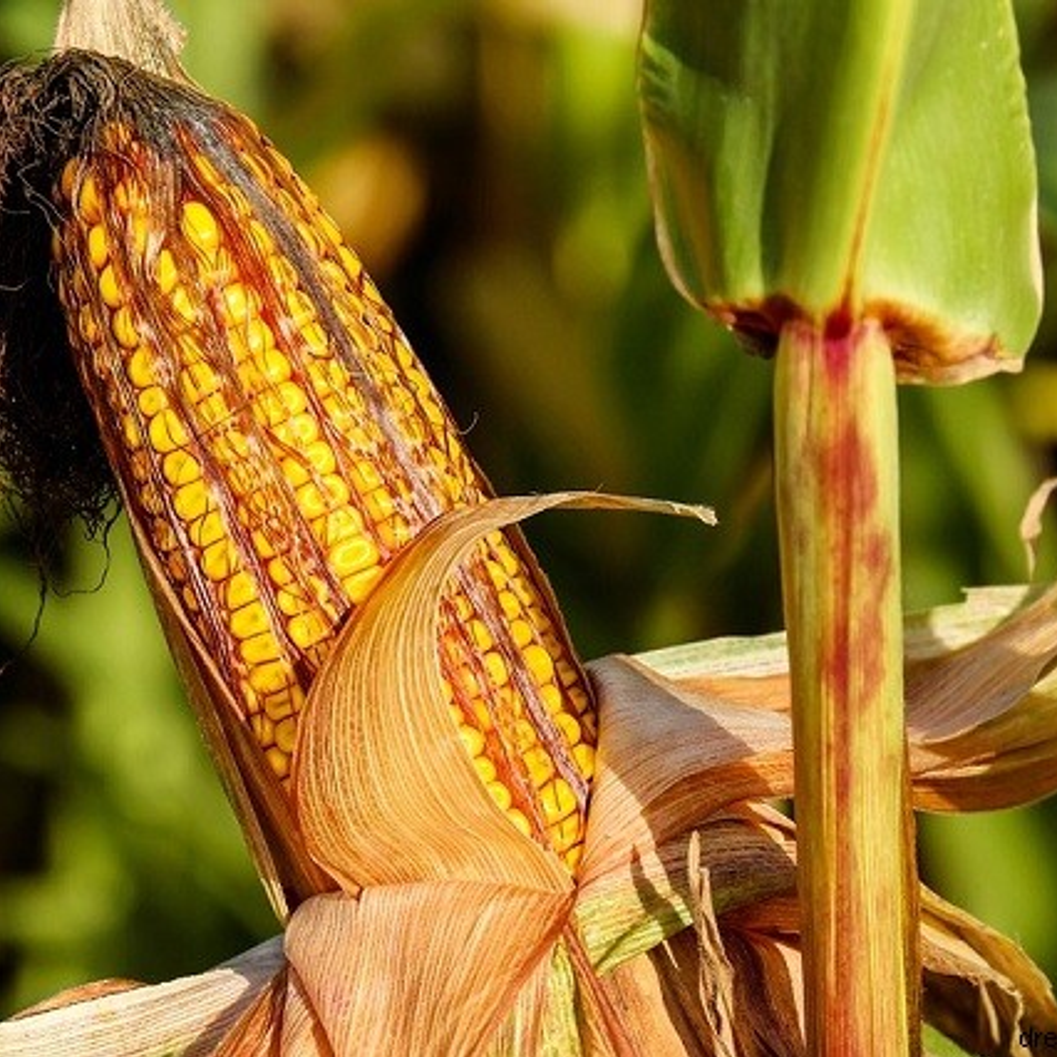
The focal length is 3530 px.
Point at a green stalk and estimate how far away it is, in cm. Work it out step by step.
Pixel: (844, 686)
Edges: (834, 318), (864, 1053)
Apparent size = √((864 − 834)² + (1053 − 318)²) = 736 px
Physical size ≈ 10.3 cm
Distance = focal length × physical size / apparent size = 3530 × 10.3 / 736 = 49.4 cm
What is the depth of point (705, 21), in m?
0.481
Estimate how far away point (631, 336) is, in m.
0.990
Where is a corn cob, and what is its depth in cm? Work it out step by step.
Pixel: (291, 450)
Edges: (98, 137), (566, 859)
Apparent size = √((566 − 98)² + (859 − 137)²) = 860 px
Physical size ≈ 13.4 cm
Distance = focal length × physical size / apparent size = 3530 × 13.4 / 860 = 55.0 cm
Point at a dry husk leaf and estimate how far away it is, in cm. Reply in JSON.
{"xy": [1018, 661], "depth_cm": 57.8}
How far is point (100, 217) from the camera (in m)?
0.545
